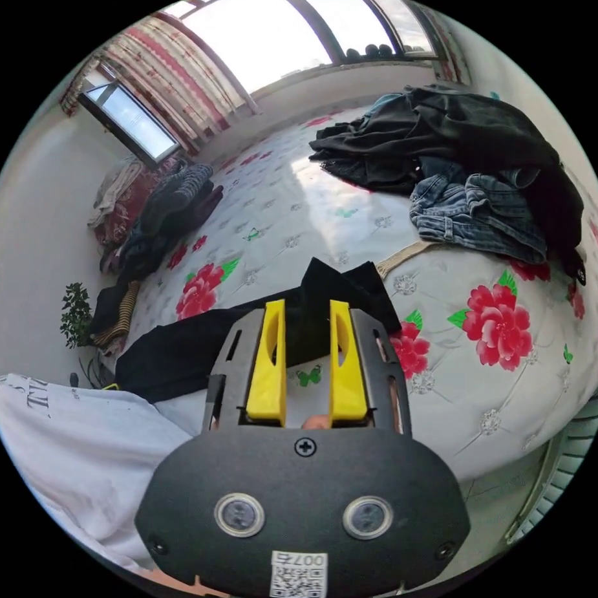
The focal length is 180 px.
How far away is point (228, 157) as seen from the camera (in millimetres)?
1923

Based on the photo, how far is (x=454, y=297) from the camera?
0.875 feet

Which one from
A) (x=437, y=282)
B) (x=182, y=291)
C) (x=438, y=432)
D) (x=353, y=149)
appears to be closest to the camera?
(x=438, y=432)

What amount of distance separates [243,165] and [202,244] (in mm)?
1004

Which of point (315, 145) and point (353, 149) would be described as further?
point (315, 145)

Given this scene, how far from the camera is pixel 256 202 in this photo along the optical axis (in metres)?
0.789

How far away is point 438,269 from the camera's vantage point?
303 mm

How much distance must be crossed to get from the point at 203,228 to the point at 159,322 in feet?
1.946

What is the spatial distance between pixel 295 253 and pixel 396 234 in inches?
10.77

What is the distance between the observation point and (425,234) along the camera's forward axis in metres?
0.333

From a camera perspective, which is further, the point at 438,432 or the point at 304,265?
the point at 304,265

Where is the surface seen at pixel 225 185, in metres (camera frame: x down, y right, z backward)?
(-0.901, -0.572, -1.206)

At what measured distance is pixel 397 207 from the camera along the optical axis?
1.379ft

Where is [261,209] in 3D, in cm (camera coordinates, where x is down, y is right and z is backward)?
(-39.1, -16.2, -72.6)

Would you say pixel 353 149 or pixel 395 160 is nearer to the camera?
pixel 395 160

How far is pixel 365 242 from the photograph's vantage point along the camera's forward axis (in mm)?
414

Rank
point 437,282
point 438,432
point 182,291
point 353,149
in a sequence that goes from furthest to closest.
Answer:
point 182,291 > point 353,149 > point 437,282 > point 438,432

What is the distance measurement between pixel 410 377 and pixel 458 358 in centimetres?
9.3

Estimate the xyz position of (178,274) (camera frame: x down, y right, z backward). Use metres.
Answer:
(-0.138, -0.644, -0.844)

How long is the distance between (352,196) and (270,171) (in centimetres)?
68.4

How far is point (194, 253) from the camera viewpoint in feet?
2.826

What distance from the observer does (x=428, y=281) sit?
0.304 metres

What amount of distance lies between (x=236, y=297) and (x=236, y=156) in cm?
212.7
